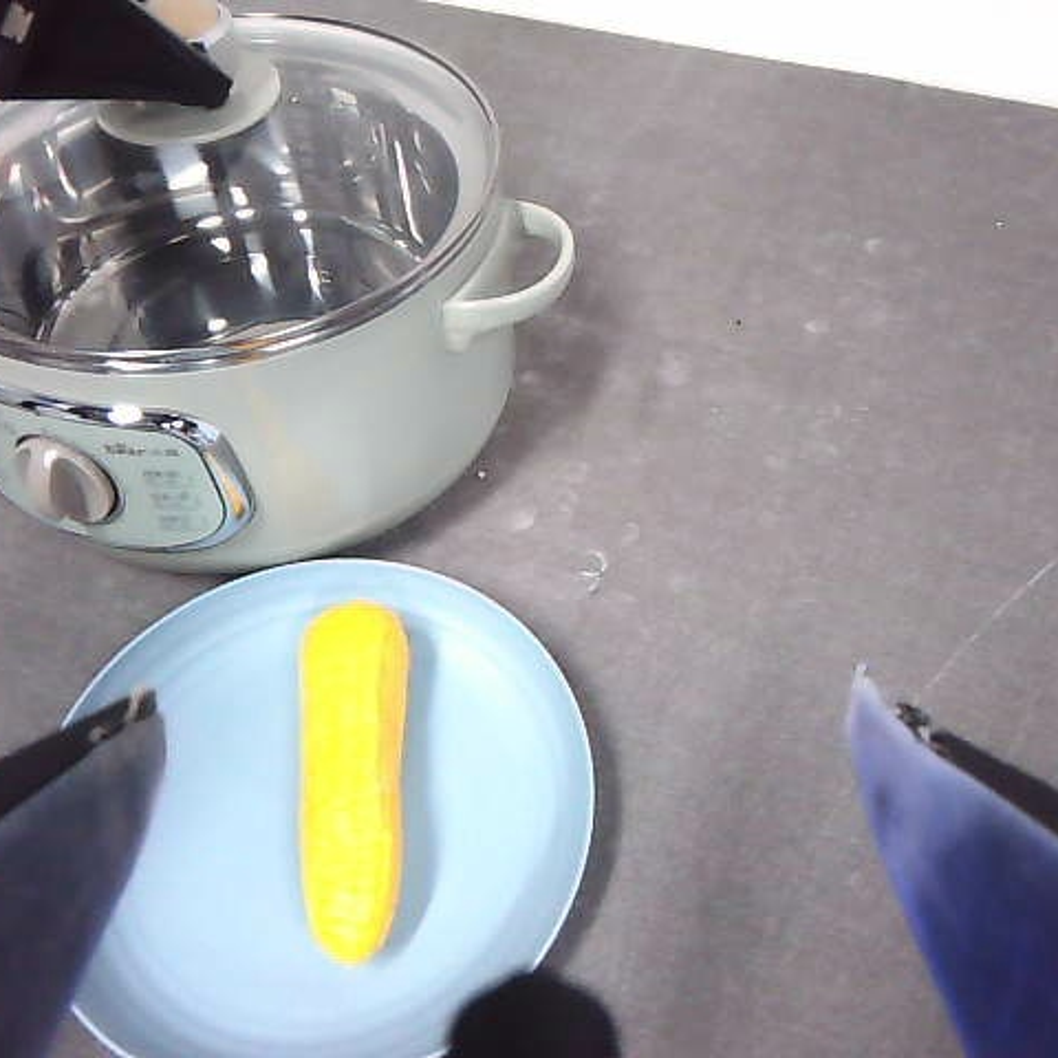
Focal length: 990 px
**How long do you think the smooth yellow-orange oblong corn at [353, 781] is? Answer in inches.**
Roughly 5.1 in at its longest.

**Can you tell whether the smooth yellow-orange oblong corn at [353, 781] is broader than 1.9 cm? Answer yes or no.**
yes

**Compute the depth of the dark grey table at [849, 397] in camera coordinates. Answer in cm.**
That's 50.0 cm.

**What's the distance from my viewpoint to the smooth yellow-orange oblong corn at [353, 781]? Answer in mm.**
339 mm.

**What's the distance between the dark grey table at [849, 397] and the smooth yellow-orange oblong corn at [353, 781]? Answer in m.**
Somewhere around 0.314 m.

